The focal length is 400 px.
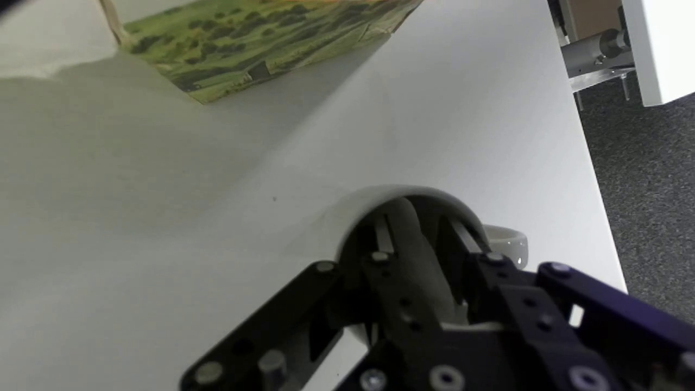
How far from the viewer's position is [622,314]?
4.13 inches

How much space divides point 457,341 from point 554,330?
0.074 ft

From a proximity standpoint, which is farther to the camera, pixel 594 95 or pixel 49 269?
pixel 594 95

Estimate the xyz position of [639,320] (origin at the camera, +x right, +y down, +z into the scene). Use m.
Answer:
(0.075, 0.032, 0.102)

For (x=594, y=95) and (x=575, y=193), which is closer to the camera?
(x=575, y=193)

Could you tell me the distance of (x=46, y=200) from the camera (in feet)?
0.791

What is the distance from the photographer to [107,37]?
9.30 inches

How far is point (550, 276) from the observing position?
12.1 centimetres

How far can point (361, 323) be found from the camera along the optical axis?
12.6cm

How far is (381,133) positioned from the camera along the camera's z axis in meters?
0.266

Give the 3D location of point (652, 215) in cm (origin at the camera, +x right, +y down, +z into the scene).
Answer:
(112.0, 6.8, 146.2)

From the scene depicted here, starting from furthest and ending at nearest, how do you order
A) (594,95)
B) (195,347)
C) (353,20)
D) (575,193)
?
1. (594,95)
2. (575,193)
3. (195,347)
4. (353,20)

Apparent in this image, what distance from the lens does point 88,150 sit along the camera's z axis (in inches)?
9.51

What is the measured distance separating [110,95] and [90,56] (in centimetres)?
2.4

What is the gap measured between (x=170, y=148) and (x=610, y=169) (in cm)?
155.9

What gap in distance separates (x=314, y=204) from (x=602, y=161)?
146.4 centimetres

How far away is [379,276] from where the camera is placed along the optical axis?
11.9cm

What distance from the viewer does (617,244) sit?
145.6 centimetres

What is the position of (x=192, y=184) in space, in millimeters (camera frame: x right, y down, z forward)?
(-99, -8, 253)

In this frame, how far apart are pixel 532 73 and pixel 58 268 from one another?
0.335m

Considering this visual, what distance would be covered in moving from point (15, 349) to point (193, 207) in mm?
140

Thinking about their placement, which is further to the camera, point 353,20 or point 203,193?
point 203,193

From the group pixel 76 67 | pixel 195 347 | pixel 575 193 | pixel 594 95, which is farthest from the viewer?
pixel 594 95
